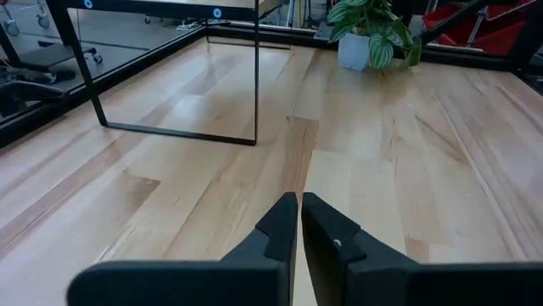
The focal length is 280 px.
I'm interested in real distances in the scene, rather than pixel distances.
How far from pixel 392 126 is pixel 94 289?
1.287ft

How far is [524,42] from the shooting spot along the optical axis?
0.635 meters

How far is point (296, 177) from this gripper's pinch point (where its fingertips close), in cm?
17.8

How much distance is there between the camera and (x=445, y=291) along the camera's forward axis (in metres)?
0.036

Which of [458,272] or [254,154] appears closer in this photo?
[458,272]

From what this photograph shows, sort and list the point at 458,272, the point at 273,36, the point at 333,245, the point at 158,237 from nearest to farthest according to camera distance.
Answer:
the point at 458,272 → the point at 333,245 → the point at 158,237 → the point at 273,36

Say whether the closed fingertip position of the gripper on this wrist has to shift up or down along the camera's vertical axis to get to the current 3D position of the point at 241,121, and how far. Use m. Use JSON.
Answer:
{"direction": "up", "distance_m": 0.065}

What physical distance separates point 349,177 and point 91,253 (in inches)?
9.50

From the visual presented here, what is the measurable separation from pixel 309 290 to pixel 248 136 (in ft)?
0.658

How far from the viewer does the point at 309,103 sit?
0.423m

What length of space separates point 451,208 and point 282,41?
1.853ft

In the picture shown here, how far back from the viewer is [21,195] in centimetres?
25.5

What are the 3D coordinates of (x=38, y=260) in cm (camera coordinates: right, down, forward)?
(-17.8, 7.9, 20.5)

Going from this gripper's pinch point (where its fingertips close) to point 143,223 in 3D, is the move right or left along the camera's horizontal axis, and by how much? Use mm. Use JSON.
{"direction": "left", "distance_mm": 122}

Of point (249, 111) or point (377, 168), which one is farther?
point (249, 111)

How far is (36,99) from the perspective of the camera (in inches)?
14.25

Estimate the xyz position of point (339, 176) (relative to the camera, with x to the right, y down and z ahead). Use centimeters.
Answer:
(7.0, 2.2, 29.1)

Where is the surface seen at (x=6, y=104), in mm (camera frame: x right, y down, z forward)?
(-340, -64, 345)

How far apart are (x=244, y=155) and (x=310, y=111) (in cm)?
14.1

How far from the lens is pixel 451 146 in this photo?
1.138 ft

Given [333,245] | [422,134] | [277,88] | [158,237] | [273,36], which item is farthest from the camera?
[273,36]

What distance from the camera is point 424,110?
41.5 centimetres

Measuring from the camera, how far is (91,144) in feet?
1.050

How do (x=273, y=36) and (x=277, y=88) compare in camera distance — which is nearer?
(x=277, y=88)

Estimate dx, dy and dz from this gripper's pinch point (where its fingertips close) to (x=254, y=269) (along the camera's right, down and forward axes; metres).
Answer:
(-0.013, -0.005, -0.075)

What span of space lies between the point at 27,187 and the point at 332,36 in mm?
529

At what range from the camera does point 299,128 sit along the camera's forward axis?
0.364 meters
